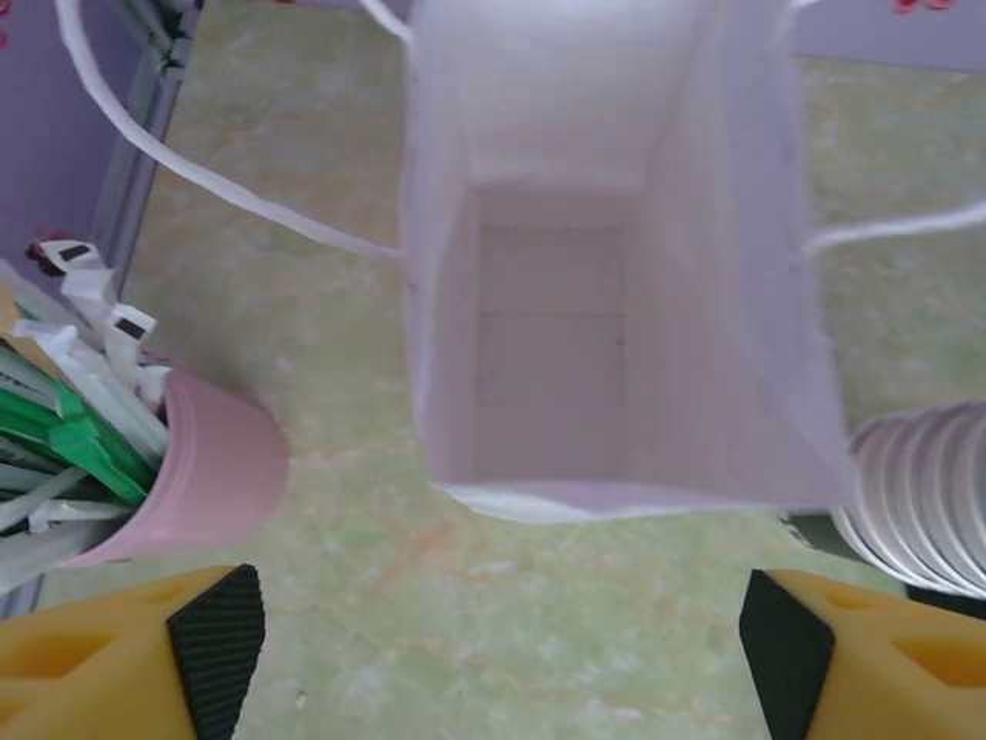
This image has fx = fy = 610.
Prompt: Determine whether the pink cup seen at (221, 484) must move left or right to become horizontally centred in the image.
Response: right

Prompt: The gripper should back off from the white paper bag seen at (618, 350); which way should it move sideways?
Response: left

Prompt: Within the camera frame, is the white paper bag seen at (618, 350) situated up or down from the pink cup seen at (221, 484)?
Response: up

